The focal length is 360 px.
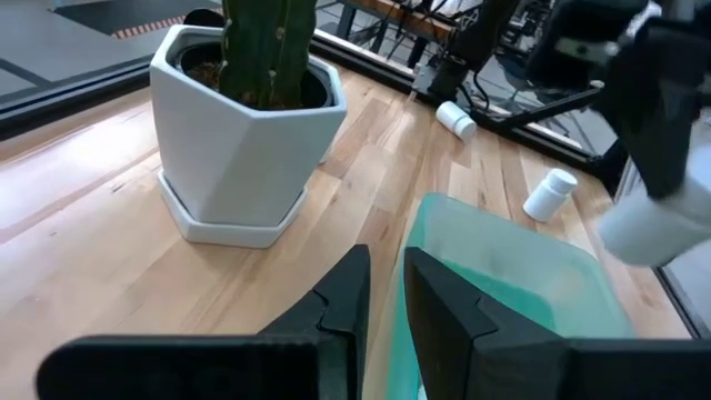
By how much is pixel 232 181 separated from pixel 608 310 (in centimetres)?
33.0

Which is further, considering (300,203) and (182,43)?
(300,203)

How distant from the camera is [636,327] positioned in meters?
0.399

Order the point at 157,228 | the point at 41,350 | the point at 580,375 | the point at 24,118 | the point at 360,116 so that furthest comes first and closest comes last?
the point at 360,116, the point at 24,118, the point at 157,228, the point at 41,350, the point at 580,375

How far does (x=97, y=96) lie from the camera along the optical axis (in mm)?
393

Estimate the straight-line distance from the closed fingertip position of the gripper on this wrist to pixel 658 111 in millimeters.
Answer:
169

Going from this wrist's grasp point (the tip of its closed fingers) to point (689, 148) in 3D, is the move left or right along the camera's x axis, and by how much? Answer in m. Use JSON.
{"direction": "right", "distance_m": 0.150}

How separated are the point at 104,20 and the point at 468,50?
307.2cm

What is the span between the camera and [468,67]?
691 millimetres

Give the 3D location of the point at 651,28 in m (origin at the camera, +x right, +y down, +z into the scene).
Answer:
(0.148, -0.088, 0.179)

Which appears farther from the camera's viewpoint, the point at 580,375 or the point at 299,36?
the point at 299,36

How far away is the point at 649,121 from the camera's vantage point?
18.3 centimetres

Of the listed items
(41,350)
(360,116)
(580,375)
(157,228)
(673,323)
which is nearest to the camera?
(580,375)

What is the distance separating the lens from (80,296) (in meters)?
0.236

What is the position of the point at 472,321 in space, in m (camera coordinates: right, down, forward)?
(0.020, 0.021, 0.063)

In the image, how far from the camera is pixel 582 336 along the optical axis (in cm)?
33.7

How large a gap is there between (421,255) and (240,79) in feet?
0.648

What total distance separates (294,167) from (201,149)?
6.5 centimetres

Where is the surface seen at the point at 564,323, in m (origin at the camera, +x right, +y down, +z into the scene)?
(0.208, 0.122, 0.360)

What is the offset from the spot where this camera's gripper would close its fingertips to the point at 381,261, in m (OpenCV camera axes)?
(0.013, 0.038, 0.241)

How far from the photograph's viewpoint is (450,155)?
1.939 ft

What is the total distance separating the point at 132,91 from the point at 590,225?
0.676 m

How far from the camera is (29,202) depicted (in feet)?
0.901

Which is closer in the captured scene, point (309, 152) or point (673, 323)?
point (309, 152)

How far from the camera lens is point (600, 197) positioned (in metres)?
0.671

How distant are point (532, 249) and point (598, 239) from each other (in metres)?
0.255

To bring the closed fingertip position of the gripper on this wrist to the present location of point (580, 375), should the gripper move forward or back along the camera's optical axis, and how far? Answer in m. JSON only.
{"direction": "back", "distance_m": 0.075}
